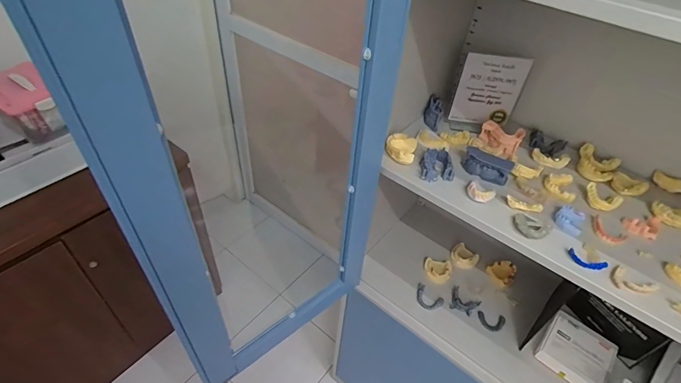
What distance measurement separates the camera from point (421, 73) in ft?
2.55

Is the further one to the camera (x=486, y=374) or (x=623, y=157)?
(x=486, y=374)

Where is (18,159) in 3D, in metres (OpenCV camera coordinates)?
(-0.860, -0.087, 1.017)

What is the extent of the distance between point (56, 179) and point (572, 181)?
1.31 metres

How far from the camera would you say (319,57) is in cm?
182.4

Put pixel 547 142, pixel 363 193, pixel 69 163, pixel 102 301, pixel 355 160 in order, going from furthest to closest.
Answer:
pixel 102 301
pixel 69 163
pixel 547 142
pixel 363 193
pixel 355 160

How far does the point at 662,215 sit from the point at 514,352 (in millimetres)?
437

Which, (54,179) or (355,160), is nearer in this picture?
(355,160)

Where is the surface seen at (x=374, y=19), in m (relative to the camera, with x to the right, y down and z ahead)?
(0.046, -0.230, 0.508)

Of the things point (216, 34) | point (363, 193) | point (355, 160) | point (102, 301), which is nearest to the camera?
point (355, 160)

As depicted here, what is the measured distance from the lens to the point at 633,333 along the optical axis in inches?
33.80

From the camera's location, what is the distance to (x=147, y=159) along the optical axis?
0.49 meters

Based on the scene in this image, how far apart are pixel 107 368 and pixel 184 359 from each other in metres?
0.27

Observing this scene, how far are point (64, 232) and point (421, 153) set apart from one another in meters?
0.95

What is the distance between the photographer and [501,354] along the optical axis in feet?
2.97

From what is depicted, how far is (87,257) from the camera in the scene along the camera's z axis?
111.1cm

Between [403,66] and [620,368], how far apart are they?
32.58 inches

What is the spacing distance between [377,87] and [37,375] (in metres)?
1.44

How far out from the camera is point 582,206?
27.66 inches

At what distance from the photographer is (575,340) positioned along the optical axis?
87.7cm

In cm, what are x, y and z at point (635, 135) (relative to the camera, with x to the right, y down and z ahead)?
(57.4, -10.8, 74.1)

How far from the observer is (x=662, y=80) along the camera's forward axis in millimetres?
676

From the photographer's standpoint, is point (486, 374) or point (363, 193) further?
point (486, 374)
